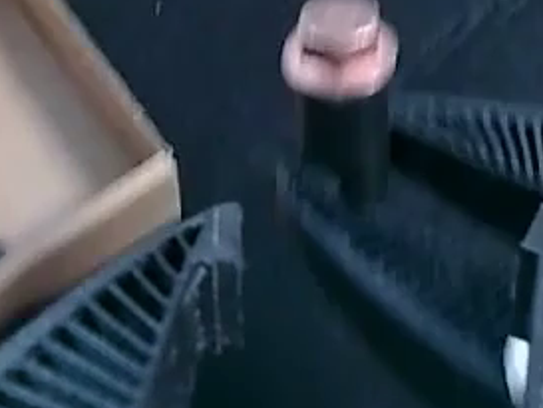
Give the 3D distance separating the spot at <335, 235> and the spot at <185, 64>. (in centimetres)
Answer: 18.2 cm
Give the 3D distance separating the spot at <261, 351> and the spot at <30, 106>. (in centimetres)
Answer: 12.5 cm
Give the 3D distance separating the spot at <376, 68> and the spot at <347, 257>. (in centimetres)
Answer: 3.5 cm
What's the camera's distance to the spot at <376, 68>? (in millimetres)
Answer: 156 mm
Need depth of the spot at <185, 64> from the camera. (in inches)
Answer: 13.2 in
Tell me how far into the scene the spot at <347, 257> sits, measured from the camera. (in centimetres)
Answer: 16.6 cm
